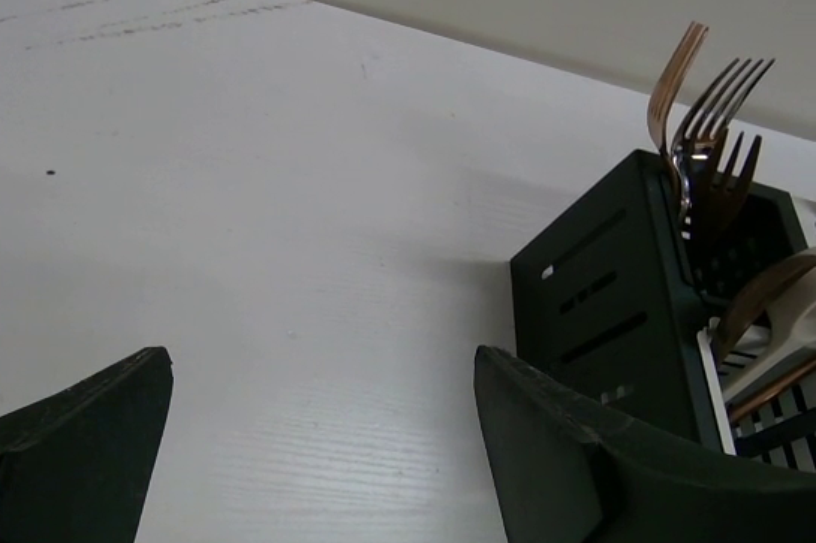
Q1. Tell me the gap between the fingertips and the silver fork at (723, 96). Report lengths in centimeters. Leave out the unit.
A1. 26

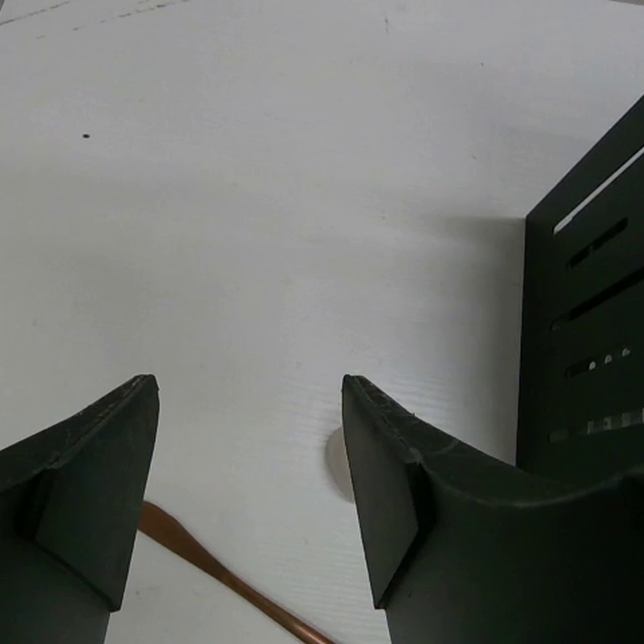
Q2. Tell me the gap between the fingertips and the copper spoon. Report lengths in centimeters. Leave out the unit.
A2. 17

